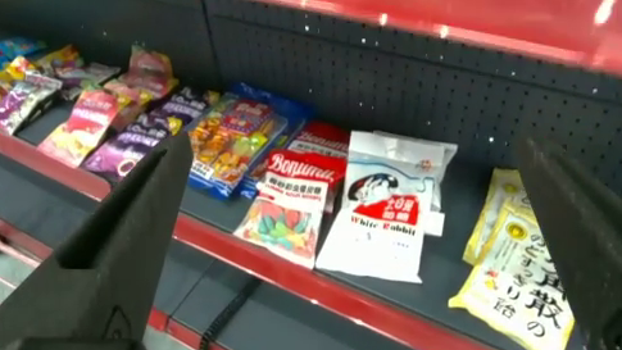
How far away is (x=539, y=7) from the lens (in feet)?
0.68

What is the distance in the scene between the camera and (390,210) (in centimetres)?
57.8

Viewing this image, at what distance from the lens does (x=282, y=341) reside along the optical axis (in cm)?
90.7

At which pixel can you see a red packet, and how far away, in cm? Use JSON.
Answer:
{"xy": [293, 192], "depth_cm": 61.4}

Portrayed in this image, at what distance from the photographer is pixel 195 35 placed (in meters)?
0.80

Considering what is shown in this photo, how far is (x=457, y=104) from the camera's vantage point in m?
0.63

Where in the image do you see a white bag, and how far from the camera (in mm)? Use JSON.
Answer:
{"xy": [387, 208], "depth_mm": 581}

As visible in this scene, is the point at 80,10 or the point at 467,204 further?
the point at 80,10

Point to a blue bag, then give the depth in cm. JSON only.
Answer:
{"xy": [236, 141], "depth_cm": 70.3}

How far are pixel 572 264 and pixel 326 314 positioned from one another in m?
0.88

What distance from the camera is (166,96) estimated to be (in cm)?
86.3

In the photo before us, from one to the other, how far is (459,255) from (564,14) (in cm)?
42.1

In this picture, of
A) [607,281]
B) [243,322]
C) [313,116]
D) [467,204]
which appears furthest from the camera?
[243,322]

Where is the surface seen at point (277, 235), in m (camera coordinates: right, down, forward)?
(-0.045, 0.084, 0.589)

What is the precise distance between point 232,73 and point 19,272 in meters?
0.83

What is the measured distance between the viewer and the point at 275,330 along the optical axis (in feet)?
3.03

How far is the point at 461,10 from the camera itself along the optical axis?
22.5 centimetres

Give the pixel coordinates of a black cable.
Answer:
(225, 314)

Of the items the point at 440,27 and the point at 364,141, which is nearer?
the point at 440,27

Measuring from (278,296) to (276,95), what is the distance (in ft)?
1.52

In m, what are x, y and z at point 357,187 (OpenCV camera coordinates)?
(0.067, 0.018, 0.602)
